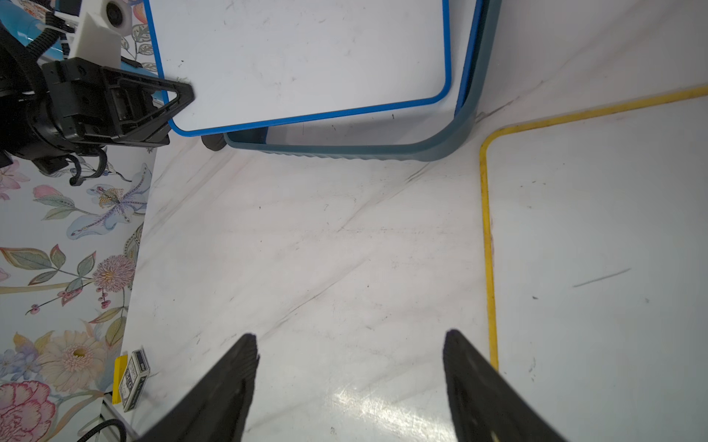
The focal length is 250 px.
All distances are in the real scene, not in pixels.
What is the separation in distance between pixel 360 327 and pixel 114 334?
753 mm

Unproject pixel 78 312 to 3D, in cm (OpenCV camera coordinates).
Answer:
(-65.4, 22.7, 60.3)

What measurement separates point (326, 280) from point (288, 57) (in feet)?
0.768

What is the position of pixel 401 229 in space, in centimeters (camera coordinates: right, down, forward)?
(6.1, 1.6, 27.2)

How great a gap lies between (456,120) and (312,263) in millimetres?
229

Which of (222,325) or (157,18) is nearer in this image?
(157,18)

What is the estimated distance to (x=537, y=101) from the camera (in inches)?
8.73

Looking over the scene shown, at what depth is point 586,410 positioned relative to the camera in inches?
6.85

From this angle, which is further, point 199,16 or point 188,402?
point 199,16

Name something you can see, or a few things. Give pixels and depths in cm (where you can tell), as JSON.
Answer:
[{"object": "yellow-framed whiteboard", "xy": [594, 229], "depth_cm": 18.8}, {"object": "box", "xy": [364, 151]}]

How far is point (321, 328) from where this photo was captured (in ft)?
1.002

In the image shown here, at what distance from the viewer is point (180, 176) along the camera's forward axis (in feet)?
1.959

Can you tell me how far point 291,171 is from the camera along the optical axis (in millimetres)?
383

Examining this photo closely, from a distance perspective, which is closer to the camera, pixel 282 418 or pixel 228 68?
pixel 228 68

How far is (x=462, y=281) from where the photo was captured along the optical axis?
231mm

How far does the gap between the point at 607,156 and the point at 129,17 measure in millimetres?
451

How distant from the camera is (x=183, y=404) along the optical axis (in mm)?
64

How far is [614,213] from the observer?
184 mm
